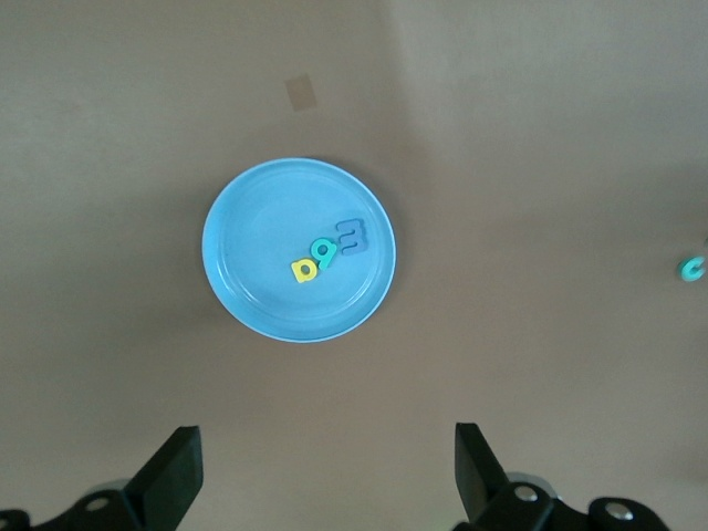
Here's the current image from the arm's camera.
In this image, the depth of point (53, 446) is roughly 21.5 inches.
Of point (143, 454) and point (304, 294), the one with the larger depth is point (143, 454).
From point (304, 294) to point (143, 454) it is 12.4 inches.
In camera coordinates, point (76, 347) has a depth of 19.6 inches.
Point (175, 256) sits 18.3 inches from the camera.
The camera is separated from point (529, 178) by 17.4 inches.
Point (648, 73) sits 16.1 inches from the camera.
